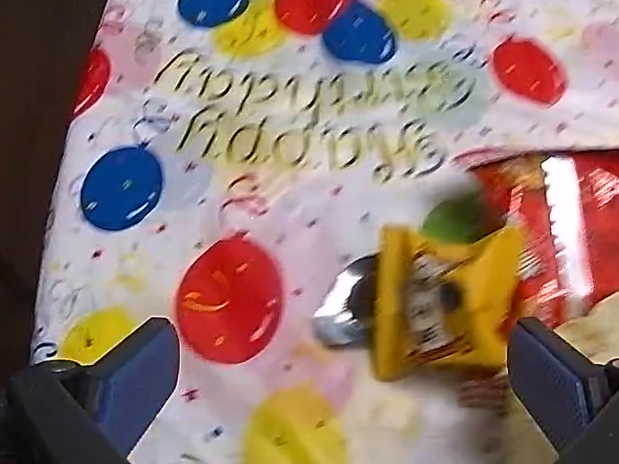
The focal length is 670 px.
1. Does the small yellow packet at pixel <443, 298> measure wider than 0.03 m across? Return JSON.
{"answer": true}
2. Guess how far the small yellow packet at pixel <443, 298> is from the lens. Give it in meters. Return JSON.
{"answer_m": 0.227}
